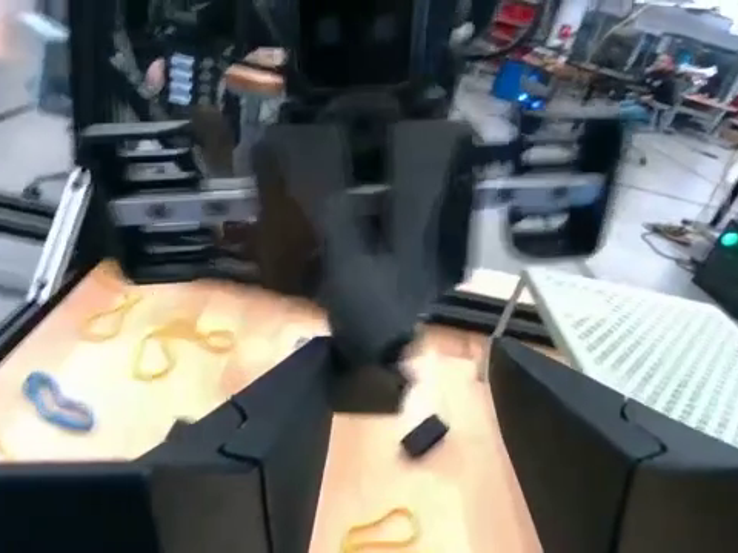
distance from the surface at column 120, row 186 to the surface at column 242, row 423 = 135 mm
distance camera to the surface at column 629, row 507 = 60 mm
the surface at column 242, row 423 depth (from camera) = 66 mm
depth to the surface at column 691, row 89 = 4780 mm
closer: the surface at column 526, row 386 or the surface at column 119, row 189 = the surface at column 526, row 386
